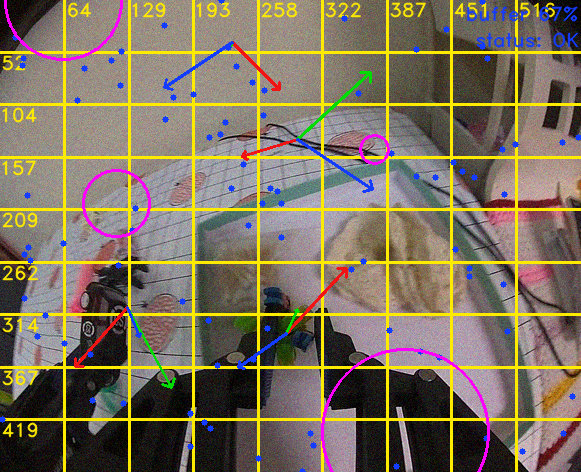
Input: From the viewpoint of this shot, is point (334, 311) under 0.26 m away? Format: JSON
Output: {"value": true}
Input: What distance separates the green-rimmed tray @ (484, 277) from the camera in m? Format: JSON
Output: {"value_m": 0.133}
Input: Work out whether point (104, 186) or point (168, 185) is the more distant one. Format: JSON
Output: {"value": "point (104, 186)"}
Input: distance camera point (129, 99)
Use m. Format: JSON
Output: {"value_m": 0.332}
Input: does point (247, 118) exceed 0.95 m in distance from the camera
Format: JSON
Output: {"value": false}
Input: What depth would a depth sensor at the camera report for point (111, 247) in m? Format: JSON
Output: {"value_m": 0.315}
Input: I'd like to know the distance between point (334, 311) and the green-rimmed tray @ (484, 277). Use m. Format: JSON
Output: {"value_m": 0.131}
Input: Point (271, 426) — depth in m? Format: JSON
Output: {"value_m": 0.131}
